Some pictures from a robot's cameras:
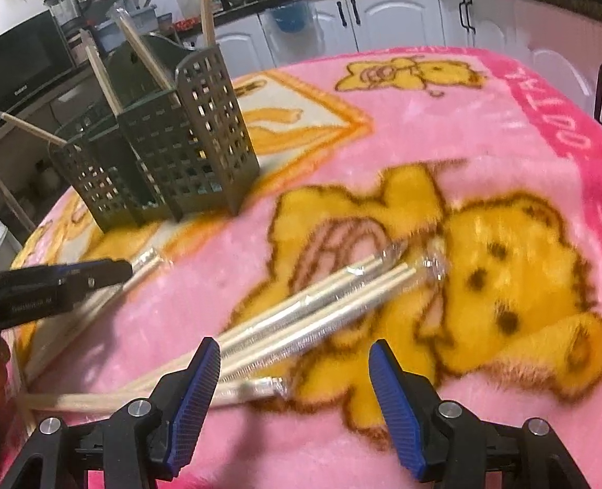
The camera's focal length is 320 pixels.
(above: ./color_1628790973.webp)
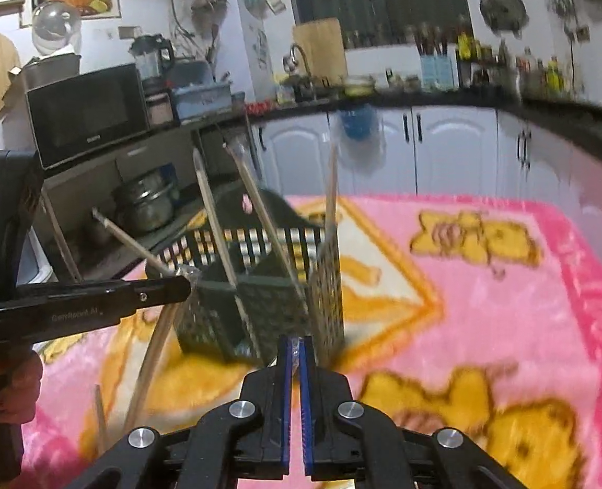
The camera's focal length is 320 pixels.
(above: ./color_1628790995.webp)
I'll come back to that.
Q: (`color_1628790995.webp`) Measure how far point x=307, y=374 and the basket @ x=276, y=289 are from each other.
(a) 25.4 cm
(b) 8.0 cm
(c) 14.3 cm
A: c
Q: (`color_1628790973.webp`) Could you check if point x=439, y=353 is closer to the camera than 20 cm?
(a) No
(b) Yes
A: b
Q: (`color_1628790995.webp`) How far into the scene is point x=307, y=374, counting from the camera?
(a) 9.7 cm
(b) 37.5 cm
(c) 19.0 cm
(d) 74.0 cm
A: a
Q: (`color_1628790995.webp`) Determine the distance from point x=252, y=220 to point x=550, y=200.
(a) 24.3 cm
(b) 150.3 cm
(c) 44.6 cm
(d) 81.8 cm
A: d
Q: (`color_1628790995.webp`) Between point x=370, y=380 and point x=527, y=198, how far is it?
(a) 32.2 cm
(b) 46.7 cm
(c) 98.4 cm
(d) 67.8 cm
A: c
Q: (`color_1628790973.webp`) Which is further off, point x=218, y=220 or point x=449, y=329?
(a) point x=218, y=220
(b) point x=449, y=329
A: a
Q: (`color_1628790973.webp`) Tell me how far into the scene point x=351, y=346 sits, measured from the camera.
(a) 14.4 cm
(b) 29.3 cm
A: a
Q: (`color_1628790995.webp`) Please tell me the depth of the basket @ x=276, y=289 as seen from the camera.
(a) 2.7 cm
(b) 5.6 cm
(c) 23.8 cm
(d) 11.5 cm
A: c
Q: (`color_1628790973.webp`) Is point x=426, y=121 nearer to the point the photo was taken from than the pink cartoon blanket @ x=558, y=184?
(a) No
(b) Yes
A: a
